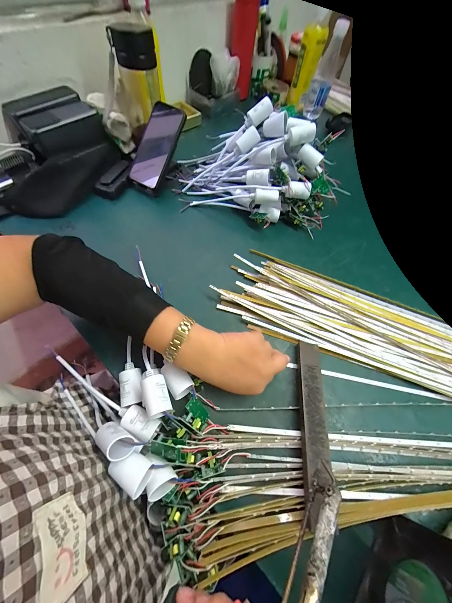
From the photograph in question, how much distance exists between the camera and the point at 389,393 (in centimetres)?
31.9

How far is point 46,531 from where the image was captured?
6.00 inches

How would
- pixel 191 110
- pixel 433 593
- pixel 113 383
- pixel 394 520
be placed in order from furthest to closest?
pixel 191 110, pixel 113 383, pixel 394 520, pixel 433 593

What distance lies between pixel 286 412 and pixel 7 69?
76.7cm

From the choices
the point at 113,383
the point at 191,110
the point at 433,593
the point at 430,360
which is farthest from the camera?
the point at 191,110

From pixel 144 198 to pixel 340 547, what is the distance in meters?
0.637

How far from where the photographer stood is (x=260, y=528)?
0.777 ft

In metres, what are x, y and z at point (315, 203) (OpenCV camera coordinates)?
(0.184, -0.202, 0.445)

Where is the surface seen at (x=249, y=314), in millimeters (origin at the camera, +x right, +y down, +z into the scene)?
(38, 22, 356)

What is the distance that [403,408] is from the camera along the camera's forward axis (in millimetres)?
313

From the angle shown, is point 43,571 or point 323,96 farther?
point 323,96

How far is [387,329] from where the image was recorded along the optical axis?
0.357 m

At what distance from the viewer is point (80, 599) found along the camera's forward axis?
6.14 inches

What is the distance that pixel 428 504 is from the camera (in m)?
0.243

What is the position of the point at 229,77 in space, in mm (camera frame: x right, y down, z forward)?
(9, -612, 592)

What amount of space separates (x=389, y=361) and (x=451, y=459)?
0.134m

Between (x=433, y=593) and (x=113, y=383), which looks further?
(x=113, y=383)

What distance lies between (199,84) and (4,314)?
2.479ft

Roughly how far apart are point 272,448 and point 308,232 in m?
0.389

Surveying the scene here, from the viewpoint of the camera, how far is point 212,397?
0.966 feet

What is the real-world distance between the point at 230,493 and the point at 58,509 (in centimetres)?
16.9

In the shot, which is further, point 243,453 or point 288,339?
point 288,339

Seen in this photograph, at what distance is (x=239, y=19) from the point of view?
0.525 meters
